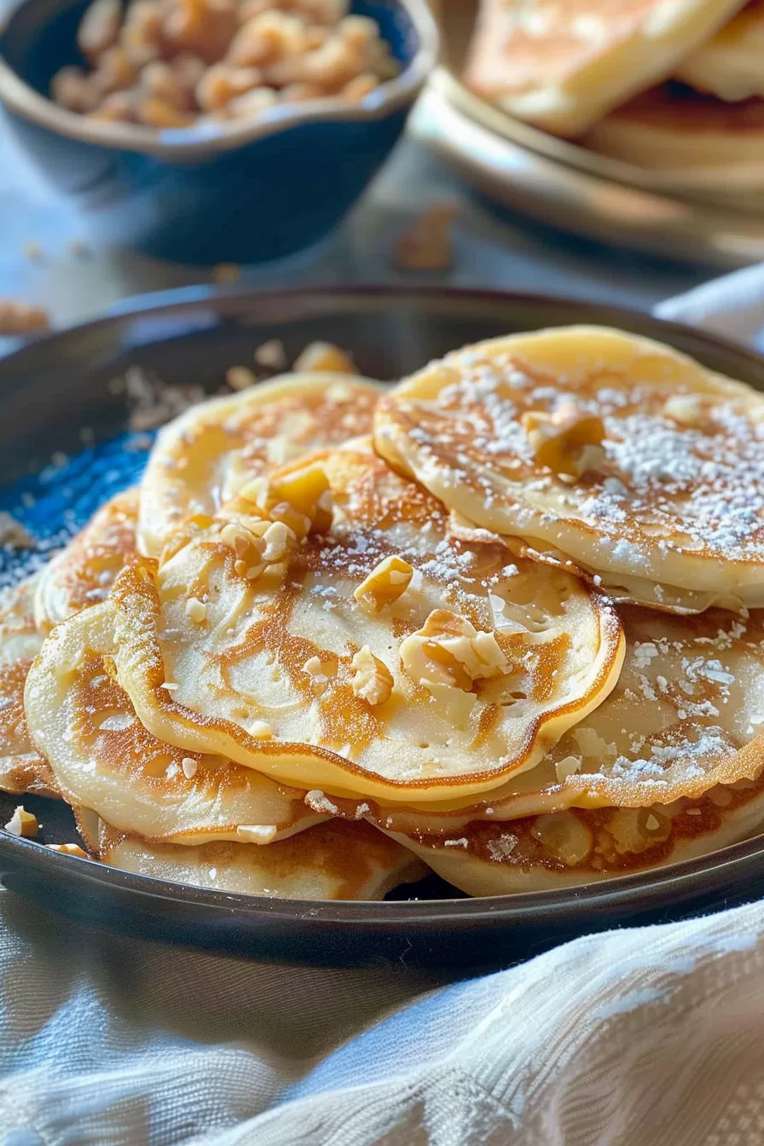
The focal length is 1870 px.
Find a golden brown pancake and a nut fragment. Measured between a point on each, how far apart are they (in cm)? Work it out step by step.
Golden brown pancake: pixel (362, 645), depth ≈ 37.8 cm
Nut fragment: pixel (451, 652), depth ≈ 36.4 cm
Gap across the image ≈ 1.8 cm
Depth gap = 37.8 − 36.4 = 1.4 cm
Distance = √(gap across the image² + depth gap²) = √(1.8² + 1.4²) = 2.3 cm
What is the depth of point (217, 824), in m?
0.357
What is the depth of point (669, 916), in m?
0.349
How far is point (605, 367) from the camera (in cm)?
45.3
